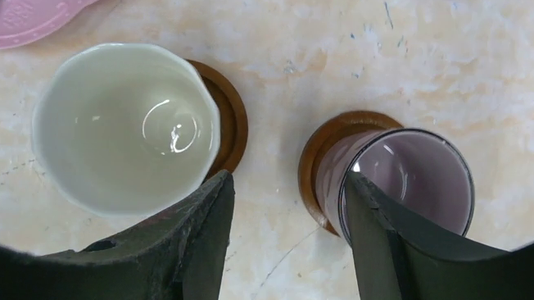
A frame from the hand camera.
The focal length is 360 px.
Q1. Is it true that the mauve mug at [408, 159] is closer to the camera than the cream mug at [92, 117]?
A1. no

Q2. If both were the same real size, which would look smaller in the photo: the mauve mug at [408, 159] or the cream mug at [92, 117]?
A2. the mauve mug

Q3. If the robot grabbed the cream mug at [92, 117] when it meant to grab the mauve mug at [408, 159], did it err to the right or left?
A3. left

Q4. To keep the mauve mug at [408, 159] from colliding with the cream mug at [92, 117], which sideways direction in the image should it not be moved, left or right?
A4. left

